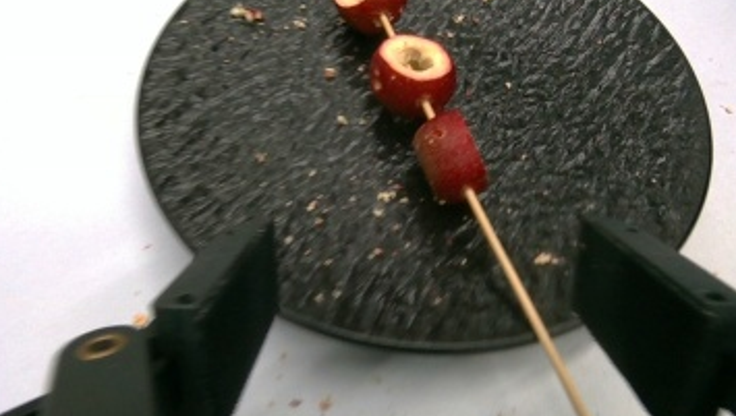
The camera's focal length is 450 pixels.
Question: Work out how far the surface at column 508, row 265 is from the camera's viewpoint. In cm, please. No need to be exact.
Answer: Approx. 13 cm

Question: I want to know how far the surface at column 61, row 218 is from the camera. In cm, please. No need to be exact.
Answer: Approx. 16 cm

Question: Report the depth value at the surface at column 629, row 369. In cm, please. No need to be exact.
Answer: Approx. 8 cm

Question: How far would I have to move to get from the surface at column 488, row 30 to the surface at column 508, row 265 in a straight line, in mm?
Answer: Approx. 120 mm

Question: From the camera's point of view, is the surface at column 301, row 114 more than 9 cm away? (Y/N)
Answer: Y

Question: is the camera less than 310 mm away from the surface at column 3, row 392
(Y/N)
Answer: Y

